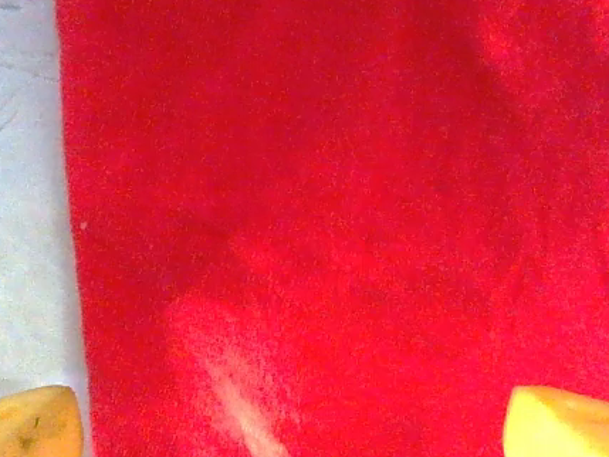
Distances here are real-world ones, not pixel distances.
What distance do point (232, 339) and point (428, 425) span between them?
0.051 m

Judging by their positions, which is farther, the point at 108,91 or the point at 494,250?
the point at 494,250

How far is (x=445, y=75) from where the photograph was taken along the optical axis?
10.7 cm

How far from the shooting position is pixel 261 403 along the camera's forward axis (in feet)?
0.382

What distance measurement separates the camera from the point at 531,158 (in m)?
0.117

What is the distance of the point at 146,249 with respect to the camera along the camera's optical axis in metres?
0.102

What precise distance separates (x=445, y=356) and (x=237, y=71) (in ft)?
0.248

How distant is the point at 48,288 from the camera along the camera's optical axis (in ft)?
0.327

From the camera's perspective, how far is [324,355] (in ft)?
0.384

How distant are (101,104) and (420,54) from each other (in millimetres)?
59

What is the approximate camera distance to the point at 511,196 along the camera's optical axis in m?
0.117

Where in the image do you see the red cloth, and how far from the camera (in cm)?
[383, 178], 10.9 cm

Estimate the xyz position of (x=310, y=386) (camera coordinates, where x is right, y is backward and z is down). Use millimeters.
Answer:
(1, -118, 33)

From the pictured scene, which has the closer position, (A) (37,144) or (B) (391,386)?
(A) (37,144)

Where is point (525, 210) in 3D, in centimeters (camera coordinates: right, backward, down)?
(4.7, -11.9, -0.4)

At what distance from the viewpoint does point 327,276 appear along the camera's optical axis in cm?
11.2

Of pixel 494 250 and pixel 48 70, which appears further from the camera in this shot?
pixel 494 250

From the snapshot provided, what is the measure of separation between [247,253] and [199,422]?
3.7cm
